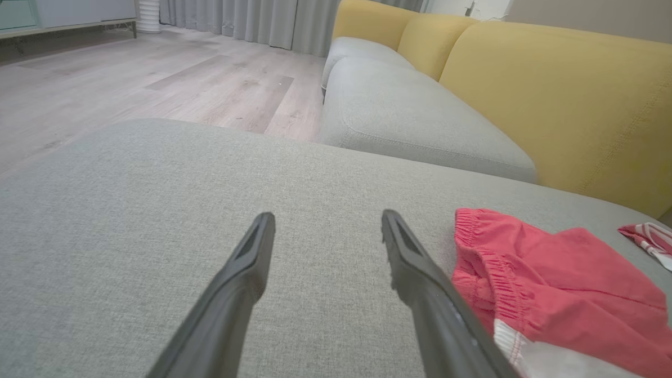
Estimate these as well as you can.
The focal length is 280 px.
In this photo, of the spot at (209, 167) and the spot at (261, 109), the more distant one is the spot at (261, 109).
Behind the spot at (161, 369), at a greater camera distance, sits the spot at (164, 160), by 28 cm.
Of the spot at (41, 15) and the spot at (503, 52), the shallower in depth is the spot at (503, 52).
